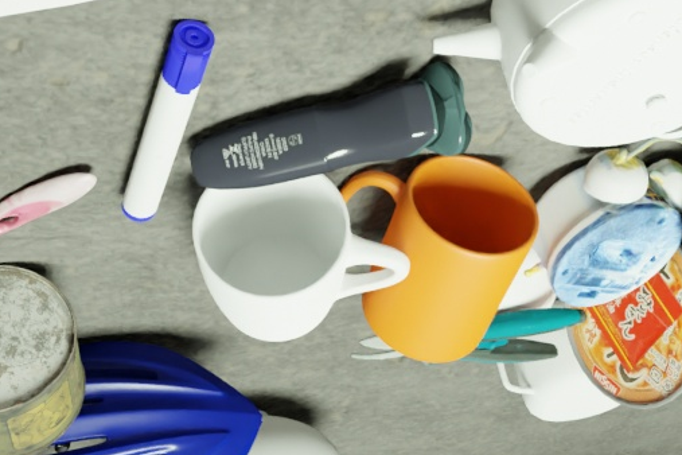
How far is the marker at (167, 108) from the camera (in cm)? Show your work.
Opposite edges: (198, 19), (135, 220)
Actual span across the view ≈ 10.2 cm
Span in pixels = √((198 - 135)² + (220 - 19)²) = 211 px
Focal length ≈ 1230 px
Depth = focal length · actual span / span in pixels = 1230 · 10.2 / 211 = 59.5 cm
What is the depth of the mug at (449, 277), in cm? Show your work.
Opposite edges: (439, 157), (439, 363)
Actual span across the view ≈ 11.8 cm
Span in pixels = 363 - 157 = 206 px
Depth = focal length · actual span / span in pixels = 1230 · 11.8 / 206 = 70.5 cm
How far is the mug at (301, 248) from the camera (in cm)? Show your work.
Opposite edges: (196, 258), (408, 259)
Actual span across the view ≈ 11.6 cm
Span in pixels = √((408 - 196)² + (259 - 258)²) = 212 px
Depth = focal length · actual span / span in pixels = 1230 · 11.6 / 212 = 67.3 cm
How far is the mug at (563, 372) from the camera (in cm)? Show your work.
Opposite edges: (530, 336), (575, 421)
Actual span across the view ≈ 7.2 cm
Span in pixels = √((575 - 530)² + (421 - 336)²) = 96 px
Depth = focal length · actual span / span in pixels = 1230 · 7.2 / 96 = 92.2 cm
